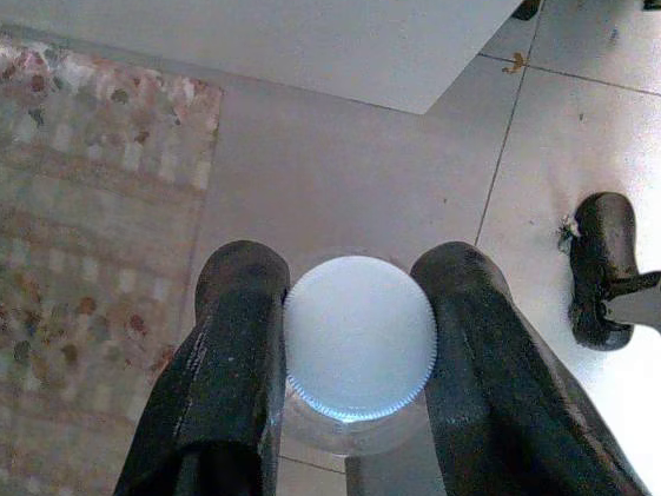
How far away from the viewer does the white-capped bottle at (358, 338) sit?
Approx. 8.3 centimeters
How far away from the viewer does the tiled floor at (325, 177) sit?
Approx. 63.9 centimeters
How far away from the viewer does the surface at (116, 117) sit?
Approx. 64.2 centimeters
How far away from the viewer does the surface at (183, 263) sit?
Approx. 66.3 centimeters
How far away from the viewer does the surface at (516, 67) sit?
Approx. 61.3 centimeters
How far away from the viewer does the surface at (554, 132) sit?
Approx. 62.3 centimeters
